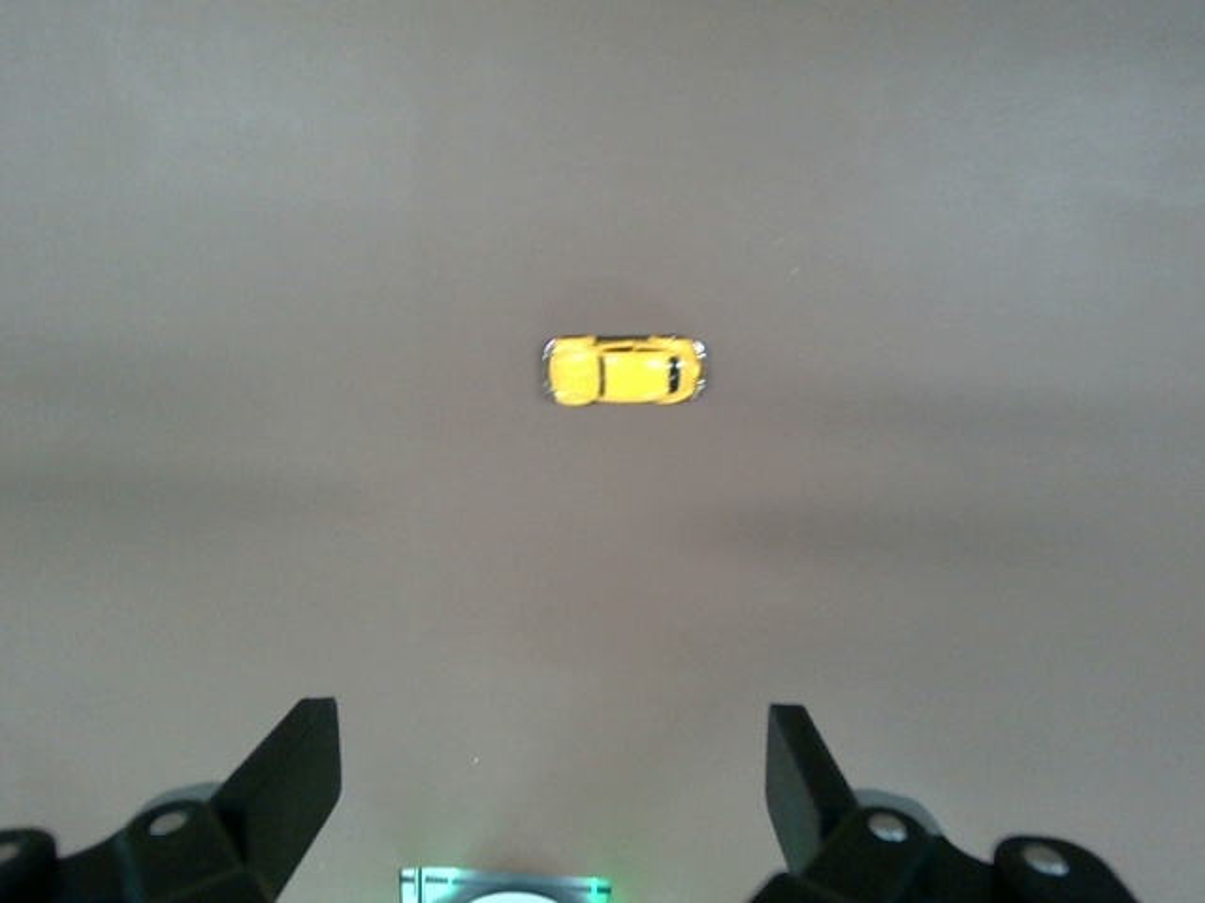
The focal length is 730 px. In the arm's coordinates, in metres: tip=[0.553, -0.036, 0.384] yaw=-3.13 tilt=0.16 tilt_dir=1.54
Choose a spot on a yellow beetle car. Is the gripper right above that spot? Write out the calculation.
Yellow beetle car: at (588, 367)
Spot straight below the gripper: (589, 398)
Gap right in the picture ≈ -0.001 m
Gap up in the picture ≈ 0.022 m
Picture right, in the arm's axes = (cos(yaw), sin(yaw)) = (cos(-3.13), sin(-3.13)) = (-1.000, -0.012)
Picture up, in the arm's axes = (-sin(yaw), cos(yaw)) = (0.012, -1.000)
Move = gap right × picture right + gap up × picture up = -0.001 × (-1.000, -0.012) + 0.022 × (0.012, -1.000) = (0.001, -0.022) m
Target = tip + move = (0.553, -0.036) + (0.001, -0.022) = (0.554, -0.058) m
Distance to move = √(0.001² + (-0.022)²) = 0.022 m
Lined up (within 0.02 m)? 0.022 ≥ 0.02, so no
